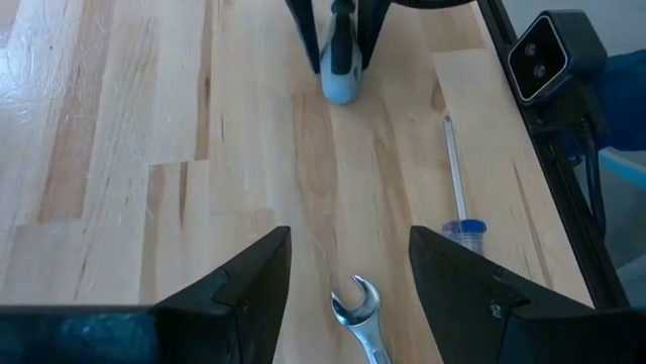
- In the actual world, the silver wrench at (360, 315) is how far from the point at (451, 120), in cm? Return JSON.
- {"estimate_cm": 15.2}
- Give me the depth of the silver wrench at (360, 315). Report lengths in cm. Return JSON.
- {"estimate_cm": 19.2}
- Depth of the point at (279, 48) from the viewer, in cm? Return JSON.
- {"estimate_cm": 26.8}
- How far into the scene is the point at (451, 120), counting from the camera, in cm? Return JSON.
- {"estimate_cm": 24.0}
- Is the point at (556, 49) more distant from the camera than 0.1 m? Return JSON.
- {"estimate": true}
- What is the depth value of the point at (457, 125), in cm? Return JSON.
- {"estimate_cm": 23.9}
